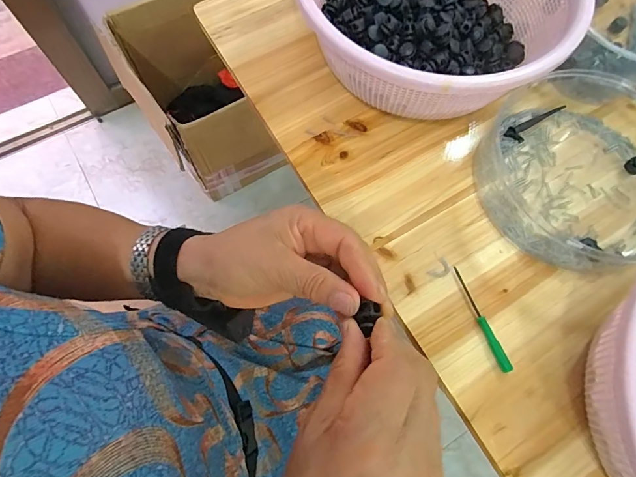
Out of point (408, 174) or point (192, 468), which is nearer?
point (192, 468)

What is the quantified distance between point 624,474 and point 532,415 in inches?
2.71

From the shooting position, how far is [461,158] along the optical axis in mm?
406

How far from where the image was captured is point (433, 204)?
0.388 metres

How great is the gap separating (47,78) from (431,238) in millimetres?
1573

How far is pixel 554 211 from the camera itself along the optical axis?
1.252 ft

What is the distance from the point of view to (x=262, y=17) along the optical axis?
1.558 feet

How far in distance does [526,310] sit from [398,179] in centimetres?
17.4

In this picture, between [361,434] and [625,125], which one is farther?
[625,125]

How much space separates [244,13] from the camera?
476 millimetres

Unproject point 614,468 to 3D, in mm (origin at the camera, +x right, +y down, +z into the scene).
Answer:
(210, 163, 270)

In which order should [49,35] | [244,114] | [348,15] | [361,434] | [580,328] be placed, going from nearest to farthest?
[361,434], [580,328], [348,15], [244,114], [49,35]

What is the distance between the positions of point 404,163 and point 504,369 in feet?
0.716

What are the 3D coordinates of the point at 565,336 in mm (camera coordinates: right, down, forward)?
(224, 89, 344)

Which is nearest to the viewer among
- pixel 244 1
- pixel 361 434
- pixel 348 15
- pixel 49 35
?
pixel 361 434

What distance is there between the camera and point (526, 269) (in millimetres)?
365

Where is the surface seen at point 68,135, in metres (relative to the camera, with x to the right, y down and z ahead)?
(-0.854, -0.354, 1.307)

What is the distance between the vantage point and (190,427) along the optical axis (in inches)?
10.86

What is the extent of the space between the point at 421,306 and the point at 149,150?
1202 millimetres

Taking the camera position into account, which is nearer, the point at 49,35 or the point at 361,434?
the point at 361,434

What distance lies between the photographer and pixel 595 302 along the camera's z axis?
1.168 feet

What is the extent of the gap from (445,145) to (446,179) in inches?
1.61

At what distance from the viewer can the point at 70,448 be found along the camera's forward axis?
18.0 centimetres
